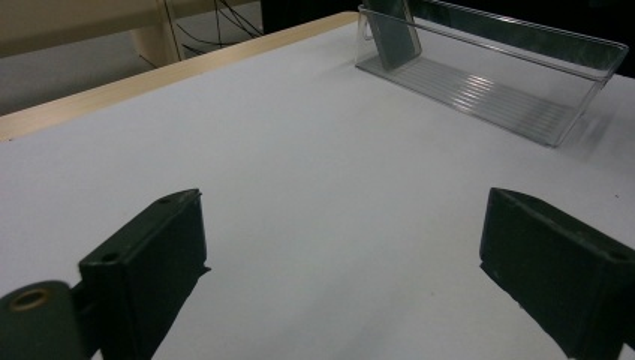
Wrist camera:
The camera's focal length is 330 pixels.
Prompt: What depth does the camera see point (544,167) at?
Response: 29.9 centimetres

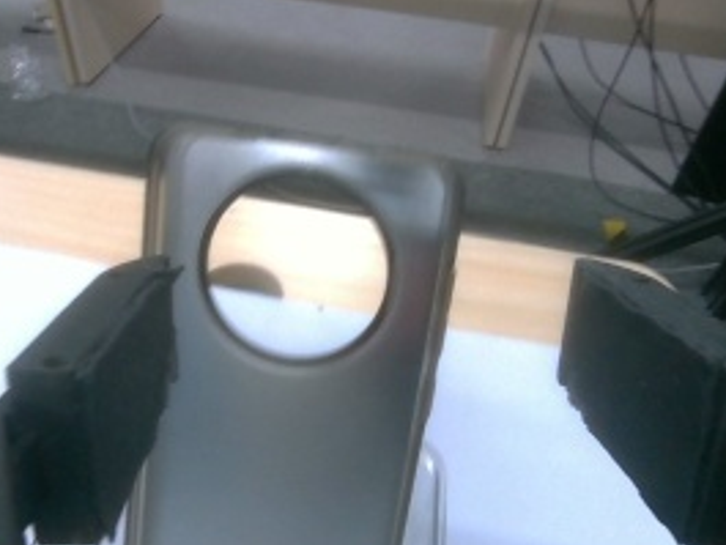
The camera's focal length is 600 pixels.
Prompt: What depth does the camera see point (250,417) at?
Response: 16.4 centimetres

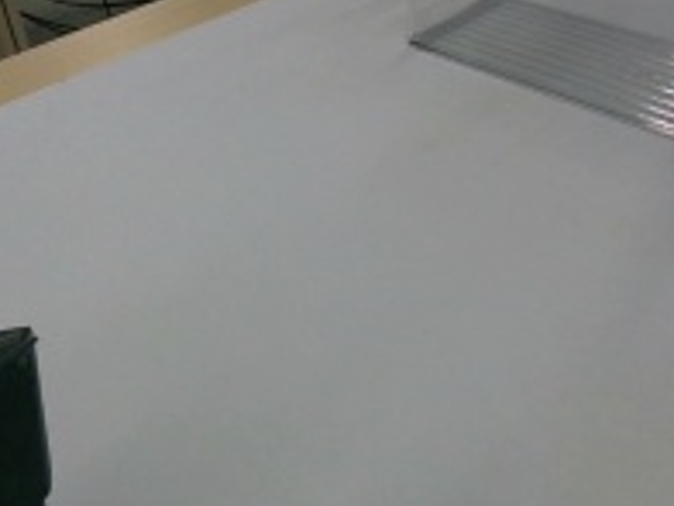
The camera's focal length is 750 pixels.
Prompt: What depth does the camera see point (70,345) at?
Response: 26.5 centimetres

